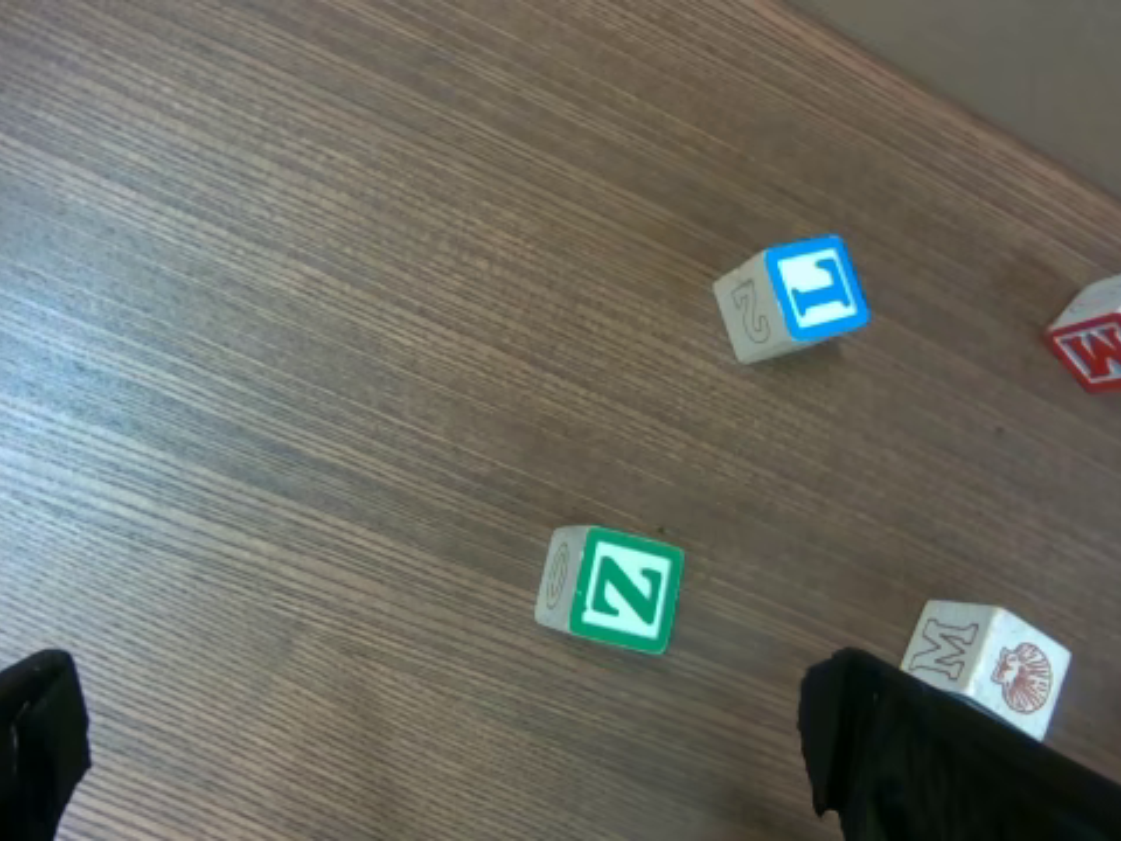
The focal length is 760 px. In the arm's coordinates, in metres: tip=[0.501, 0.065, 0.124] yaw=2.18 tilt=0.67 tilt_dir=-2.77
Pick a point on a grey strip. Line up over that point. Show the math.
Grey strip: at (1110, 71)
Where the gripper would land: (370, 620)
Offset right in the picture ≈ 0.255 m
Offset up in the picture ≈ 0.191 m
Picture right, in the arm's axes = (cos(yaw), sin(yaw)) = (cos(2.18), sin(2.18)) = (-0.572, 0.820)
Picture up, in the arm's axes = (-sin(yaw), cos(yaw)) = (-0.820, -0.572)
Move = offset right × picture right + offset up × picture up = 0.255 × (-0.572, 0.820) + 0.191 × (-0.820, -0.572) = (-0.302, 0.100) m
Target = tip + move = (0.501, 0.065) + (-0.302, 0.100) = (0.199, 0.165) m
Distance to move = √((-0.302)² + 0.100²) = 0.318 m
Lined up before the move (within 0.02 m)? 0.318 ≥ 0.02, so no
